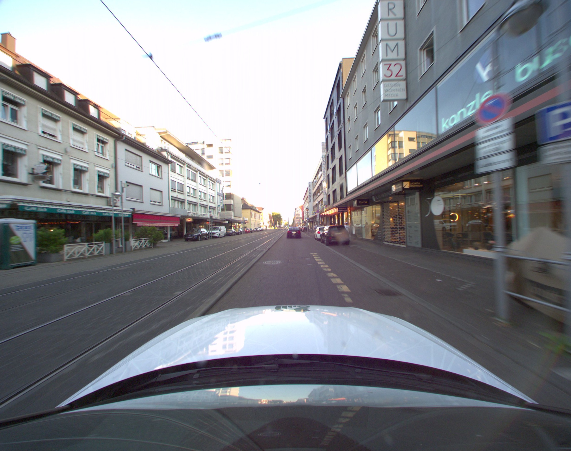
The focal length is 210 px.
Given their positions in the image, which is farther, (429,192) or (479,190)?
(479,190)

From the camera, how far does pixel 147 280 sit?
243 inches

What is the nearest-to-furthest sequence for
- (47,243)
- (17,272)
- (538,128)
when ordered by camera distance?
(538,128), (17,272), (47,243)

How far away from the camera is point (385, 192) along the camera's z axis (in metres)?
13.3

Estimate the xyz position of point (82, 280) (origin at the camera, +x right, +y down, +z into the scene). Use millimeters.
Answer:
(-6231, 1655, 6425)

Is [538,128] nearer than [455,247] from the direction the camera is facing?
Yes

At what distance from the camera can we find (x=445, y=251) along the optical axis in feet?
30.3

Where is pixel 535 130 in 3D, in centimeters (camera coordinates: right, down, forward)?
(298, -112, 259)

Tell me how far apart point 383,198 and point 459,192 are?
3977 millimetres

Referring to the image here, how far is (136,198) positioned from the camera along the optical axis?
22.8 m

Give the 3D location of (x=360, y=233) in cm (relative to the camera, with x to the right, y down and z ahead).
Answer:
(763, 103, 2303)

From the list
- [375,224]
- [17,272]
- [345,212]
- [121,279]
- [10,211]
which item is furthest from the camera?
[345,212]

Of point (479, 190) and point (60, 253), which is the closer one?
point (479, 190)

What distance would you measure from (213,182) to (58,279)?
1651 inches

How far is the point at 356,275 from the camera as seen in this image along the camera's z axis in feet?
21.7

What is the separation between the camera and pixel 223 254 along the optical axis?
12.3m

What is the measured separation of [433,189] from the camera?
10.8 metres

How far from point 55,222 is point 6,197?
7.35m

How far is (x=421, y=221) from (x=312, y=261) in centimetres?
609

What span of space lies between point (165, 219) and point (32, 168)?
12.1 m

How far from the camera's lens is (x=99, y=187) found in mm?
19051

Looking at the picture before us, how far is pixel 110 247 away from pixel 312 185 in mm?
55744

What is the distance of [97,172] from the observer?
18.1 metres
